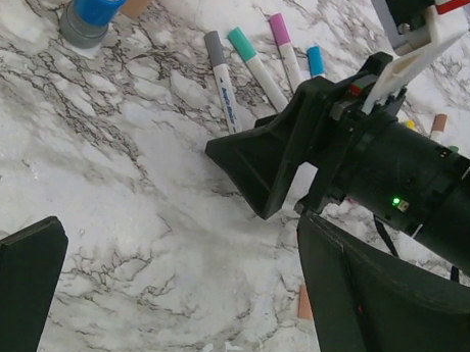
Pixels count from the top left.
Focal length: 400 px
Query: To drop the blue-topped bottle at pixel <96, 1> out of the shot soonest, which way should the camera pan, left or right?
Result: Right.
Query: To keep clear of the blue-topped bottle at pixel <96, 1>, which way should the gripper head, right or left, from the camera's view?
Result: Right.
